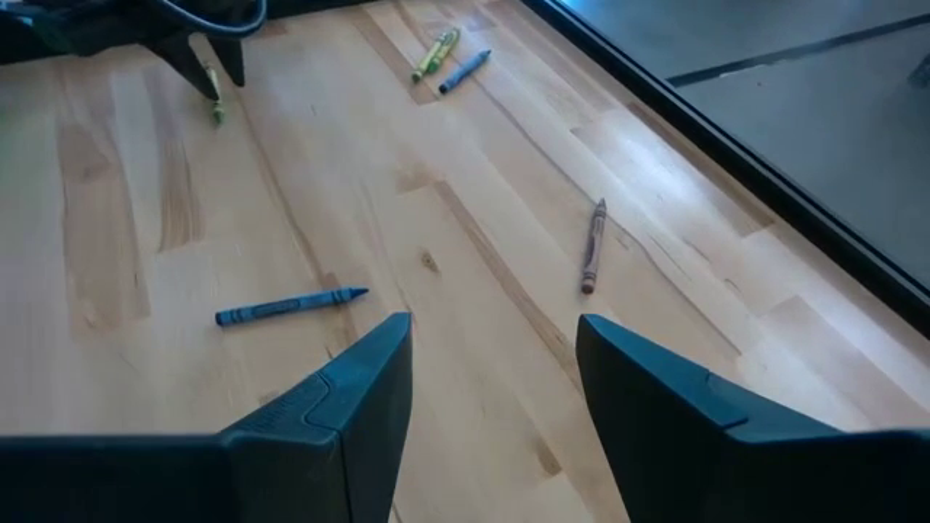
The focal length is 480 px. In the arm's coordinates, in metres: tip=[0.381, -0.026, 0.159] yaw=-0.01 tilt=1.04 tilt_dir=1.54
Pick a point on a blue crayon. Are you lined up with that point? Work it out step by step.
Blue crayon: at (288, 307)
Going straight down, the gripper lands at: (475, 506)
Error right in the picture ≈ -0.114 m
Error up in the picture ≈ 0.109 m
Picture right, in the arm's axes = (cos(yaw), sin(yaw)) = (cos(-0.01), sin(-0.01)) = (1.000, -0.010)
Picture up, in the arm's axes = (-sin(yaw), cos(yaw)) = (0.010, 1.000)
Move = error right · picture right + error up · picture up = -0.114 · (1.000, -0.010) + 0.109 · (0.010, 1.000) = (-0.113, 0.110) m
New position = tip + move = (0.381, -0.026) + (-0.113, 0.110) = (0.268, 0.084) m
Distance to move = √((-0.113)² + 0.110²) = 0.158 m
Lined up (within 0.02 m)? 0.158 ≥ 0.02, so no
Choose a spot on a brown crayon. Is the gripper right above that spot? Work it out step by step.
Brown crayon: at (592, 249)
Going straight down, the gripper lands at: (475, 506)
Error right in the picture ≈ 0.088 m
Error up in the picture ≈ 0.169 m
Picture right, in the arm's axes = (cos(yaw), sin(yaw)) = (cos(-0.01), sin(-0.01)) = (1.000, -0.010)
Picture up, in the arm's axes = (-sin(yaw), cos(yaw)) = (0.010, 1.000)
Move = error right · picture right + error up · picture up = 0.088 · (1.000, -0.010) + 0.169 · (0.010, 1.000) = (0.090, 0.168) m
New position = tip + move = (0.381, -0.026) + (0.090, 0.168) = (0.471, 0.142) m
Distance to move = √(0.090² + 0.168²) = 0.191 m
Lined up (within 0.02 m)? 0.191 ≥ 0.02, so no
